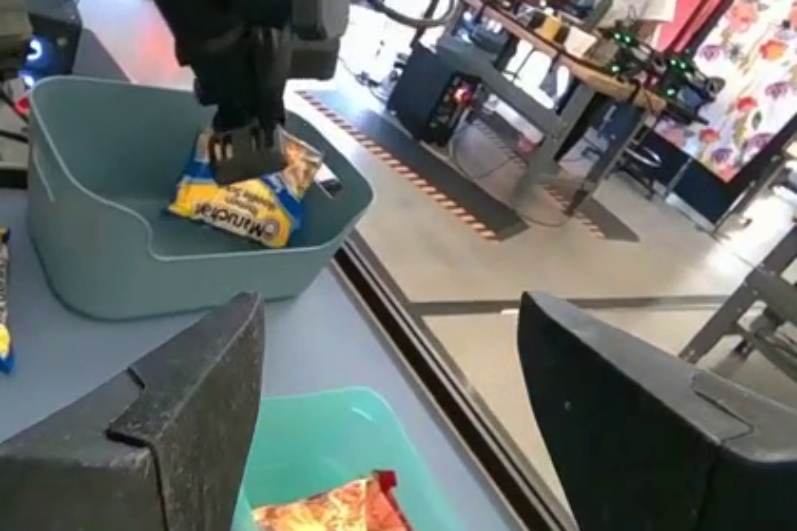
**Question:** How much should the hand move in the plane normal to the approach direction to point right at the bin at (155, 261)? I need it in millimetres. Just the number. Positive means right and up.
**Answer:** (-147, -127)

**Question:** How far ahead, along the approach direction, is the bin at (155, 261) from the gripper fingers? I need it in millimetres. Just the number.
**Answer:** 304

